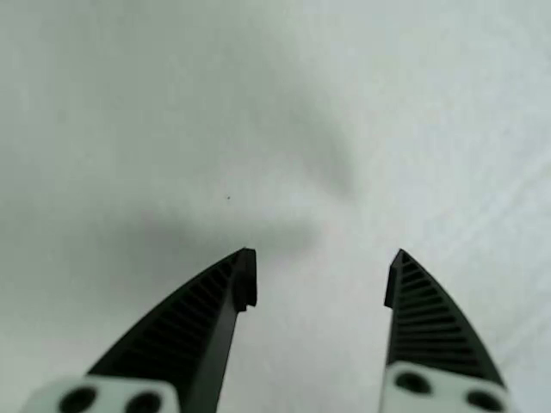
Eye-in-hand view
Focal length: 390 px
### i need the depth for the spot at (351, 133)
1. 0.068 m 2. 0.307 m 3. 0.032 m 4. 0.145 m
4

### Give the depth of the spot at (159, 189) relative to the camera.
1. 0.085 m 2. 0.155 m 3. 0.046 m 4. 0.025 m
2

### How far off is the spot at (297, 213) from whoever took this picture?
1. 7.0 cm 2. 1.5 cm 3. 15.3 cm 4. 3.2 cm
3

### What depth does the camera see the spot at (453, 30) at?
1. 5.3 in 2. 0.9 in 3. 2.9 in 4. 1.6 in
1

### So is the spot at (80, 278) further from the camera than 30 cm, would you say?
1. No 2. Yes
1

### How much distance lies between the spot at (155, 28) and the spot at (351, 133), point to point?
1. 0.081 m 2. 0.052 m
1

